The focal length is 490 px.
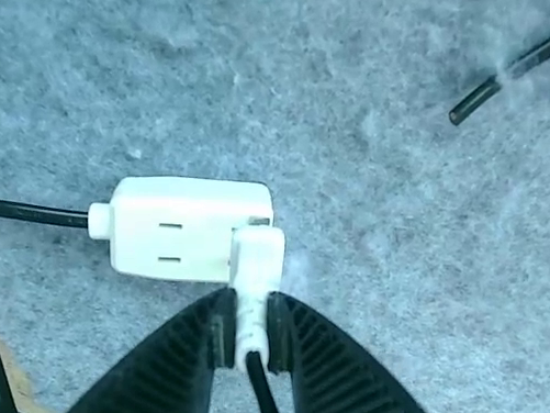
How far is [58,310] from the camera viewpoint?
0.193 m

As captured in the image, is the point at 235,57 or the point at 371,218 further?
the point at 371,218

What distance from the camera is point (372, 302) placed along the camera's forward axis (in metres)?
0.187

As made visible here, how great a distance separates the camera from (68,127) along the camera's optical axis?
16.2 centimetres

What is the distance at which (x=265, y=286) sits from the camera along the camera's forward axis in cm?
13.5

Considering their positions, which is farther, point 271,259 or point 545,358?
point 545,358

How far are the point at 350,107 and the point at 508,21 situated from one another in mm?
51

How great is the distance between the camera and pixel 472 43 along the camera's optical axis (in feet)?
0.482

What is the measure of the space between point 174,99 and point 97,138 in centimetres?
2.9

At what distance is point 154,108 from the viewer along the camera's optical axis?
159 mm

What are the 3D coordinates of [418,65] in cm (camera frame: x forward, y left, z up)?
(15.0, -4.4, 4.3)

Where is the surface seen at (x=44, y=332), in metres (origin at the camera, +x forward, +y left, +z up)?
(0.198, 0.091, -0.050)

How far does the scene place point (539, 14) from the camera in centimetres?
14.3

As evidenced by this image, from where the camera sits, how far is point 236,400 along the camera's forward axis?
0.211m

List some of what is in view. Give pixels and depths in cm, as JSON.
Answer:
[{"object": "small white two-prong plug", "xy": [255, 268], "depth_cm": 13.4}, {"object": "white outlet socket", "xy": [189, 230], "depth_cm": 15.7}]

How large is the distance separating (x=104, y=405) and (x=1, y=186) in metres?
0.113

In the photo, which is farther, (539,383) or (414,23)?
(539,383)
